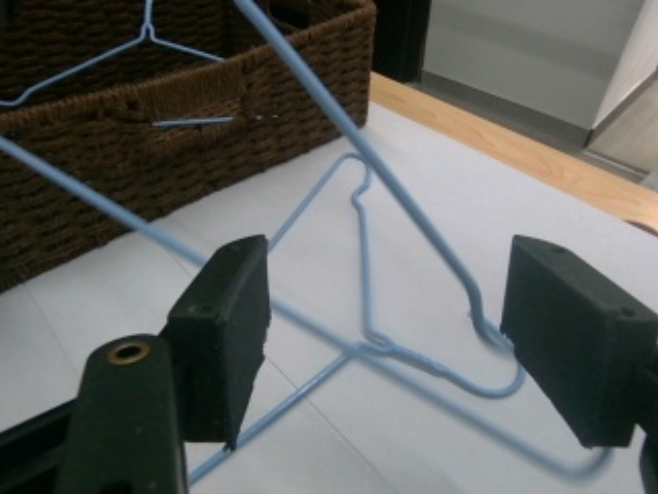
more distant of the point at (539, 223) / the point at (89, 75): The point at (89, 75)
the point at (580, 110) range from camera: 157 centimetres
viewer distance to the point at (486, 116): 174 centimetres
